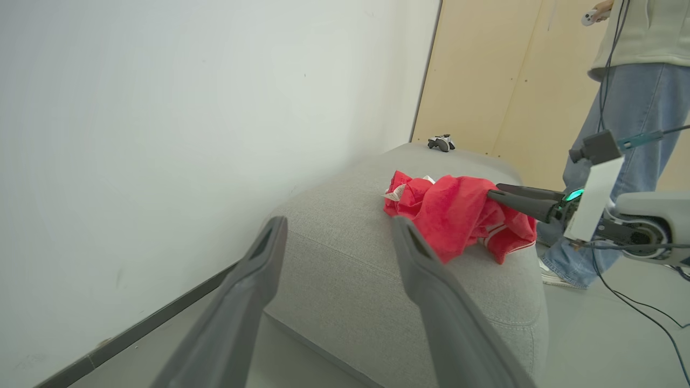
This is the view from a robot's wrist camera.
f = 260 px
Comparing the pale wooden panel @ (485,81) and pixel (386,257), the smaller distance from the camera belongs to pixel (386,257).
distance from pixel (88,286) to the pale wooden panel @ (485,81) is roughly 7 ft
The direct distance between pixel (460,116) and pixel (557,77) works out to 2 ft.
